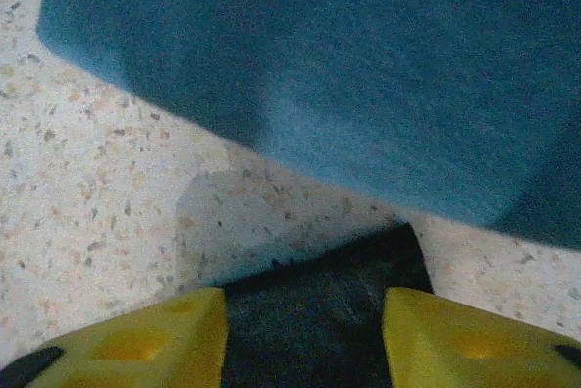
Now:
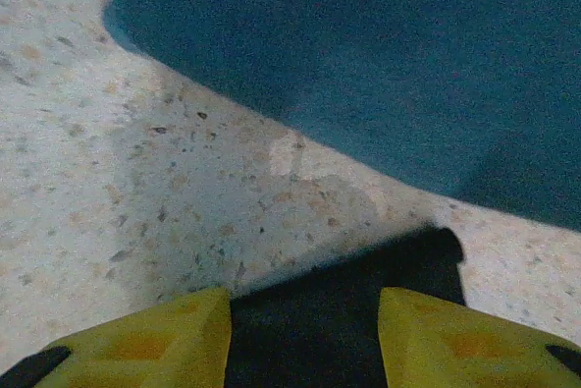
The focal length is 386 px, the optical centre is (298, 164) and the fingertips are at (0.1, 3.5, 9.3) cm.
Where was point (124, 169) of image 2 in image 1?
[91, 168]
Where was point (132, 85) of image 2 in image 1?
[91, 93]
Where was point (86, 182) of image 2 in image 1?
[62, 180]
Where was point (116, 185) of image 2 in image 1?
[86, 182]
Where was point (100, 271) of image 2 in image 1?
[79, 259]
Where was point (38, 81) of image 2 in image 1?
[16, 93]
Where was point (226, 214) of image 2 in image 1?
[185, 208]
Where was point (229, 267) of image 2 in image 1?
[192, 258]
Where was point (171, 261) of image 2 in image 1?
[139, 251]
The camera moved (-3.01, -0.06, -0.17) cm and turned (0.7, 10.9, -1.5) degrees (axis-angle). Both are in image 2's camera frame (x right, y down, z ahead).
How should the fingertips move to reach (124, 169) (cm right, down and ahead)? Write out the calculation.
In image 1: (91, 168)
Lens distortion: small
Corrected for the turn = (91, 168) rotated by (-0.7, -10.9, 1.5) degrees = (-16, 166)
Parallax in x = -16 - 124 = -140 px
Pixels from centre = -16 - 298 = -314 px
Depth = (focal length · move right - pixels from centre · move ahead) / parallax = (386 · (-3.01) - (-314) · (-0.17)) / (-140) = (-1161.86 - 53.38) / (-140) = -1215.24 / (-140) = 8.7 cm
Right of the camera = (x - centre x) · depth / focal length = (124 - 298) · 8.7 / 386 = -3.9 cm
Down from the camera = (y - centre y) · depth / focal length = (169 - 164) · 8.7 / 386 = 0.1 cm
From the fingertips = (right, down, depth) - fingertips = (-3.9, 0.1, 8.7) - (0.1, 3.5, 9.3) = (-4.0, -3.4, -0.6) cm
If I closed now, would that point be between the fingertips? no
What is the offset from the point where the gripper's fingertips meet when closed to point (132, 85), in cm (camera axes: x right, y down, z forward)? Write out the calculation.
In image 1: (91, 93)
Lens distortion: small
Corrected for the turn = (91, 93) rotated by (-0.7, -10.9, 1.5) degrees = (-13, 82)
Parallax in x = -13 - 132 = -145 px
Pixels from centre = -13 - 298 = -311 px
Depth = (focal length · move right - pixels from centre · move ahead) / parallax = (386 · (-3.01) - (-311) · (-0.17)) / (-145) = (-1161.86 - 52.87) / (-145) = -1214.73 / (-145) = 8.4 cm
Right of the camera = (x - centre x) · depth / focal length = (132 - 298) · 8.4 / 386 = -3.6 cm
Down from the camera = (y - centre y) · depth / focal length = (85 - 164) · 8.4 / 386 = -1.7 cm
From the fingertips = (right, down, depth) - fingertips = (-3.6, -1.7, 8.4) - (0.1, 3.5, 9.3) = (-3.7, -5.2, -0.9) cm
If I closed now, would that point be between the fingertips? no
